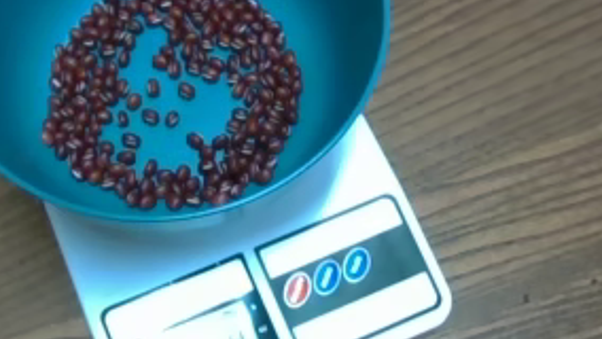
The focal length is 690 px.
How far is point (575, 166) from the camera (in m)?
0.336
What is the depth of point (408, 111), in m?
0.347
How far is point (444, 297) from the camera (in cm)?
30.3
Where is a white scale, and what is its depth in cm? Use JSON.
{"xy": [242, 299], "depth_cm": 30.2}
